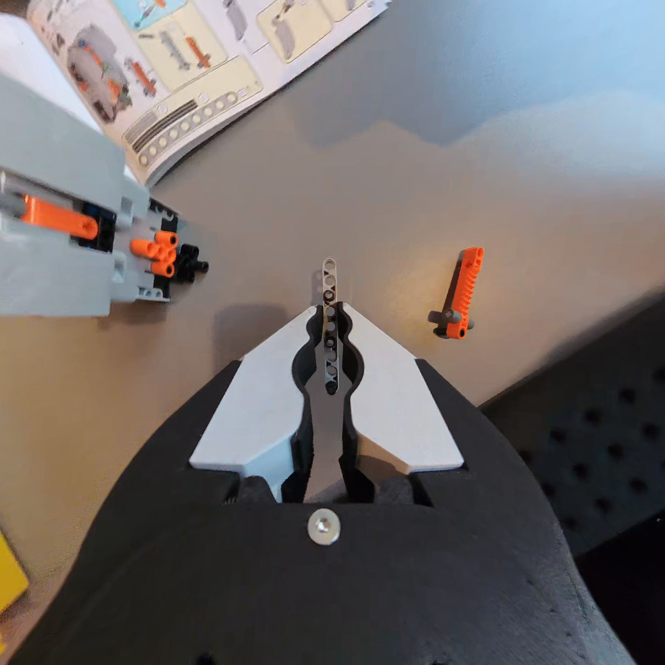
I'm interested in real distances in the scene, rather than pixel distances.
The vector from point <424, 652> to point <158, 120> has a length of 24.1cm.
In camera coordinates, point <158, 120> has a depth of 16.6cm.
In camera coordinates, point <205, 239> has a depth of 17.9cm.
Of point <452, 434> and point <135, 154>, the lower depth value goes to point <452, 434>.
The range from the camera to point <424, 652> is 3.8cm.
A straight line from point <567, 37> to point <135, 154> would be 26.3cm long.
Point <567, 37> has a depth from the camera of 16.2cm.
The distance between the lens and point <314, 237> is 17.6cm.
